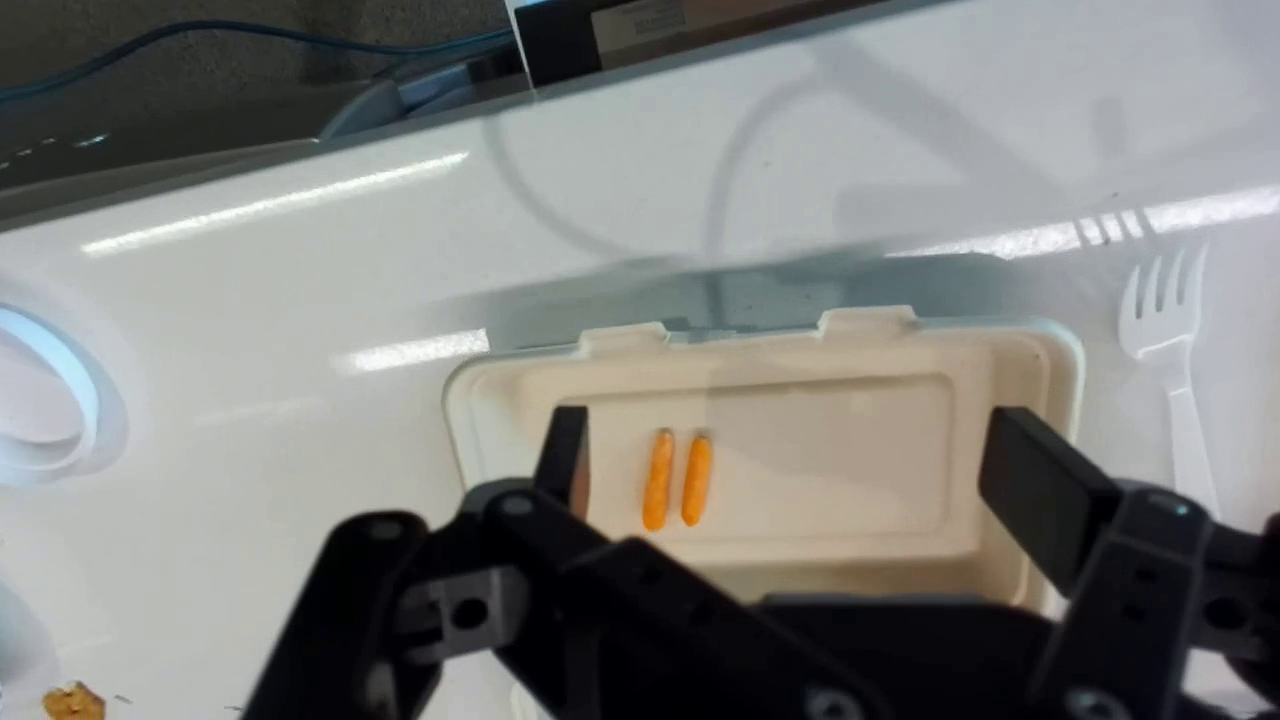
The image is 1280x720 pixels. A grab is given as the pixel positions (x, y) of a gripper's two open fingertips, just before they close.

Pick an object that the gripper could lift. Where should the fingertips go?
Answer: [[718, 283], [736, 373]]

